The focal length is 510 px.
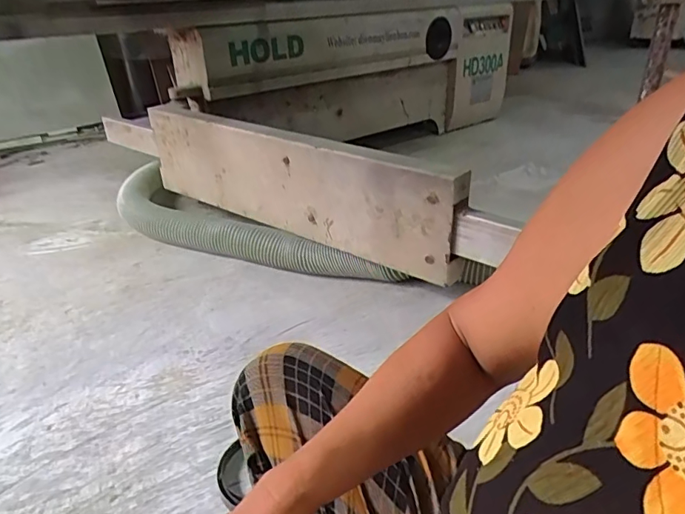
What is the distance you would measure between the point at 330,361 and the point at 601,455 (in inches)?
13.14

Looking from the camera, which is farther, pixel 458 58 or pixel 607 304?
pixel 458 58

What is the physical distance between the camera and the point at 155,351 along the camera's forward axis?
3.521 ft

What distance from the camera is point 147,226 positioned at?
1.439 meters

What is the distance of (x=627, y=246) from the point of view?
0.220m

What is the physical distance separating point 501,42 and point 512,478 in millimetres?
2182

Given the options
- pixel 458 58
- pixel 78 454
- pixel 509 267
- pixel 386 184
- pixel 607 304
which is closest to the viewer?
pixel 607 304

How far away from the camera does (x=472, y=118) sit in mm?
2249

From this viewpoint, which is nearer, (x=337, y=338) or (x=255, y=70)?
(x=337, y=338)

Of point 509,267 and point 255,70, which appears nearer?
point 509,267

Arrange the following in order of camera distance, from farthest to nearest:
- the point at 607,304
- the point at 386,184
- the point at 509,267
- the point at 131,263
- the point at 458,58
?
the point at 458,58 → the point at 131,263 → the point at 386,184 → the point at 509,267 → the point at 607,304

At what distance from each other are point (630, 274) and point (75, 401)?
3.246 feet

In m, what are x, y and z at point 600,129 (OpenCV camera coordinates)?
(0.967, -0.477, 1.895)

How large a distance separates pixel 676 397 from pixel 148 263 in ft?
4.506

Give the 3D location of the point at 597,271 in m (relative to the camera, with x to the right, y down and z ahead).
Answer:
(0.117, 0.007, 0.231)

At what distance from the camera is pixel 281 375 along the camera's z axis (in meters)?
0.489

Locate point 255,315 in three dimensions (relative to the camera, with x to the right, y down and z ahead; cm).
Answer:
(-20.2, 13.6, 117.6)

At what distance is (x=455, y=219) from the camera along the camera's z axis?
100.1cm

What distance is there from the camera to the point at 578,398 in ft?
0.755

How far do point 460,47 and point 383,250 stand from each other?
1203mm

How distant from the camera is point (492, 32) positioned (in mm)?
2038

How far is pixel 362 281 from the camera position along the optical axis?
1.279m

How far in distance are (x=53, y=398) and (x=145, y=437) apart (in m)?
0.221
